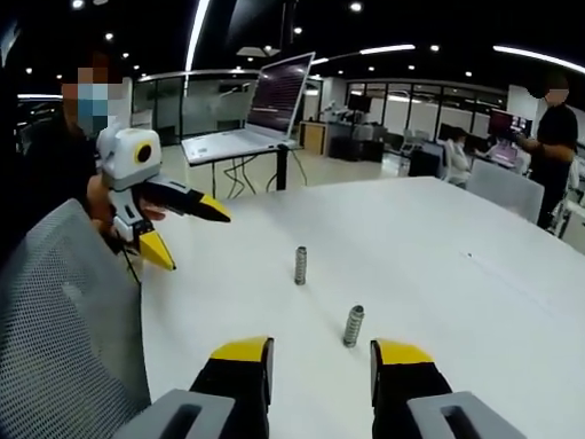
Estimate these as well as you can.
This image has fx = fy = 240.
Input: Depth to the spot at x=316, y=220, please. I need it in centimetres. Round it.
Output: 53 centimetres
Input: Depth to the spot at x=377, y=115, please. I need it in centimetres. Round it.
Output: 581 centimetres
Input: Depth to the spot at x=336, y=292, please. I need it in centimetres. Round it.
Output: 32 centimetres
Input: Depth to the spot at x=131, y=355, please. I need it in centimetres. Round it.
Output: 21 centimetres
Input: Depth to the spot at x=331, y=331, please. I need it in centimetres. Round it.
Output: 26 centimetres
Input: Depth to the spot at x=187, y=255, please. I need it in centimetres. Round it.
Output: 40 centimetres
